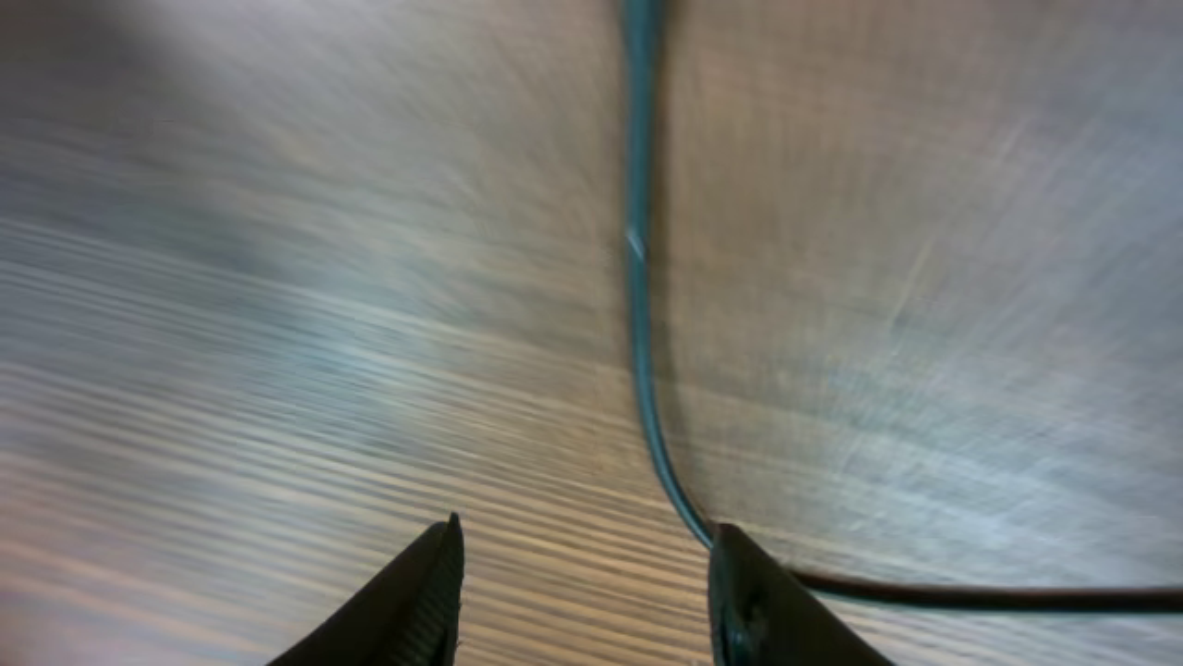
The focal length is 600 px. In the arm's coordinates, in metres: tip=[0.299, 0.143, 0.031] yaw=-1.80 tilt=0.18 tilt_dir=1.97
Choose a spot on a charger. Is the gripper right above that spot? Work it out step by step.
Charger: at (638, 333)
Going straight down, the gripper lands at: (615, 394)
Gap right in the image ≈ 0.005 m
Gap up in the image ≈ 0.015 m
Image right, in the arm's axes = (cos(yaw), sin(yaw)) = (cos(-1.80), sin(-1.80)) = (-0.227, -0.974)
Image up, in the arm's axes = (-sin(yaw), cos(yaw)) = (0.974, -0.227)
Move = gap right × image right + gap up × image up = 0.005 × (-0.227, -0.974) + 0.015 × (0.974, -0.227) = (0.013, -0.008) m
New position = tip + move = (0.299, 0.143) + (0.013, -0.008) = (0.312, 0.135) m
Length of the move = √(0.013² + (-0.008)²) = 0.015 m
Lined up (within 0.02 m)? 0.015 < 0.02, so yes
